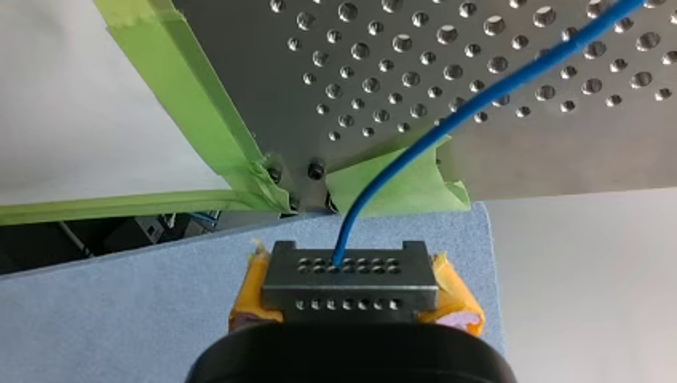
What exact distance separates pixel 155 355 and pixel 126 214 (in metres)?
0.136

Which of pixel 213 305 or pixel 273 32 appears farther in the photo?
pixel 213 305

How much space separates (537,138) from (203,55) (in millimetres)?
177

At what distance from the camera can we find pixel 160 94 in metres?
0.272

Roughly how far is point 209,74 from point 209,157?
0.068 m

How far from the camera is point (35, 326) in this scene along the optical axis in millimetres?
415

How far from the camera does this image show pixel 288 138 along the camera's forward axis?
0.283 m

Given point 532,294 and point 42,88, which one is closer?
point 42,88

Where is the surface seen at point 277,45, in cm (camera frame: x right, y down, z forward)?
(-3.1, -7.7, 23.3)

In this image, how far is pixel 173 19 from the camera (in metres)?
0.231

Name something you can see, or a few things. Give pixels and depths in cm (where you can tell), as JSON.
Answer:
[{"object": "blue cable", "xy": [479, 102]}, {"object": "blue-grey sheet", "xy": [144, 304], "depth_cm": 39.2}]

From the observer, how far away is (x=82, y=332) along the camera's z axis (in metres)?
0.419

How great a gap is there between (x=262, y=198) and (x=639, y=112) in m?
0.226

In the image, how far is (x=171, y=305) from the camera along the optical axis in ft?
1.286

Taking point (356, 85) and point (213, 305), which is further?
point (213, 305)

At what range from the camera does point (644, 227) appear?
634 mm

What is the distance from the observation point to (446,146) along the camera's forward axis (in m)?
0.268

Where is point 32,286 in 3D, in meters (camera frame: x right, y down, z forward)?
(-0.244, 0.065, 0.382)
